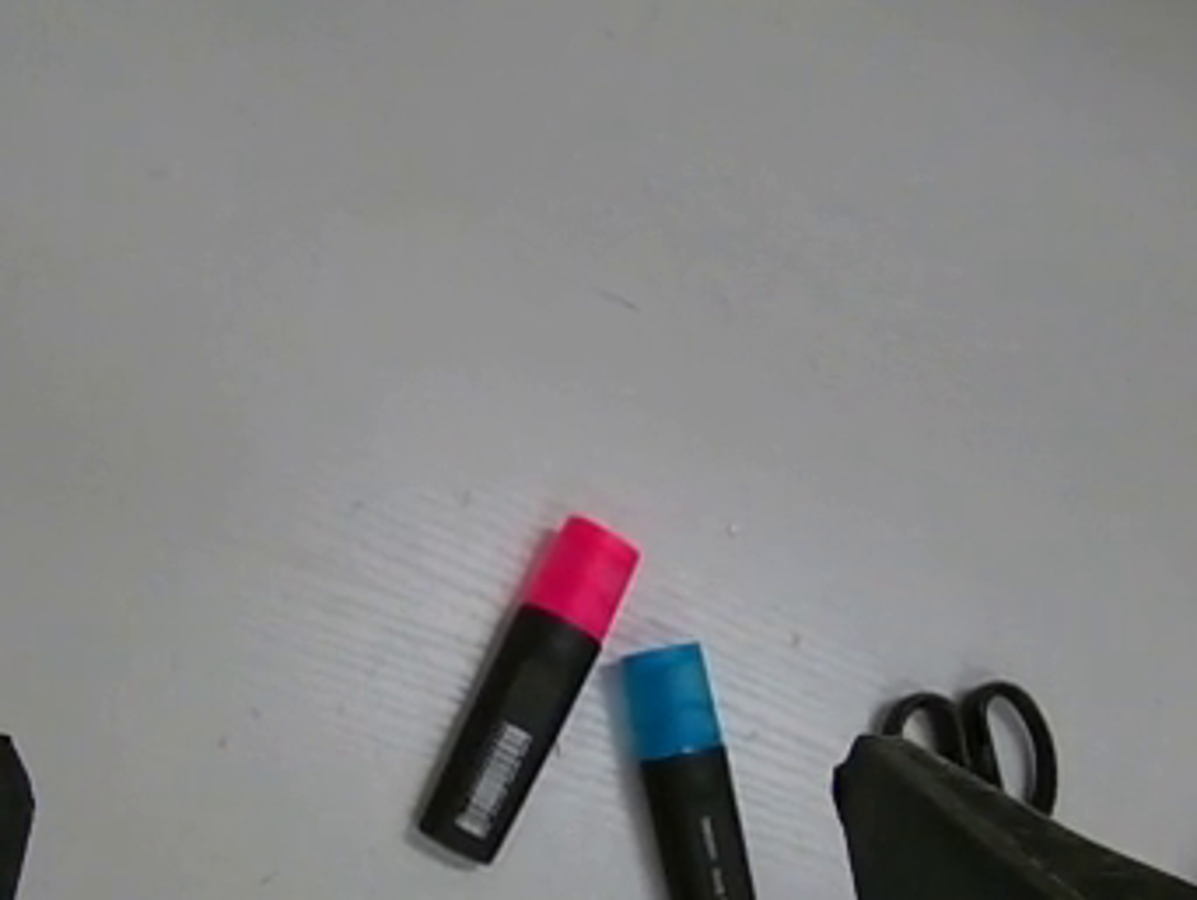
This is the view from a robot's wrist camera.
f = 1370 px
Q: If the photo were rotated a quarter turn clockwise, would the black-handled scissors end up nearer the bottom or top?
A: bottom
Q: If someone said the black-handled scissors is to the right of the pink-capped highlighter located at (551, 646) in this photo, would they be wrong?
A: no
